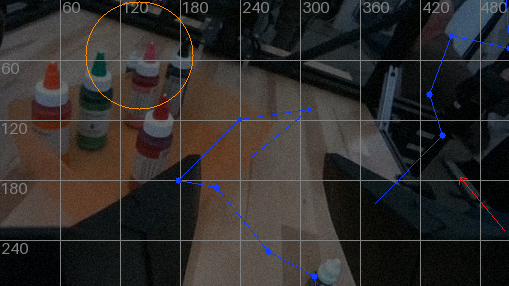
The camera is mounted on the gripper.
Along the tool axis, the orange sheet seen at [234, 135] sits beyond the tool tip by 34.0 cm.
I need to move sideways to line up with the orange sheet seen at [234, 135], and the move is 1.4 cm left.
